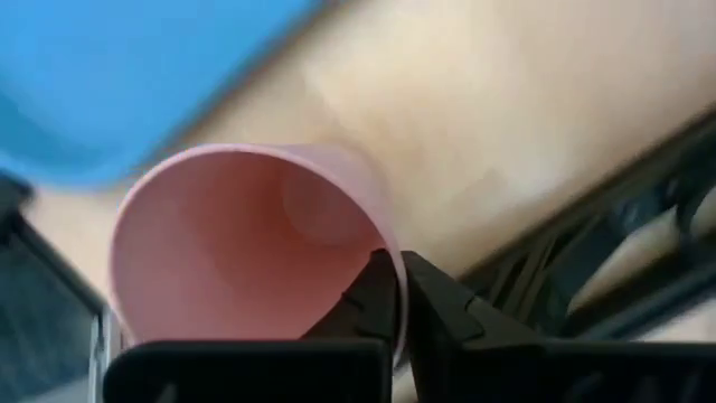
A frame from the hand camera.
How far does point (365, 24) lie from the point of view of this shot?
About 17.8 centimeters.
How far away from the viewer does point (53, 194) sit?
21.1 centimeters, roughly.
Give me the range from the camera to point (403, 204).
I'd say 19.8 centimeters.
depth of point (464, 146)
About 18.7 centimeters from the camera.
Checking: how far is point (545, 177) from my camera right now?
18.7 centimeters.
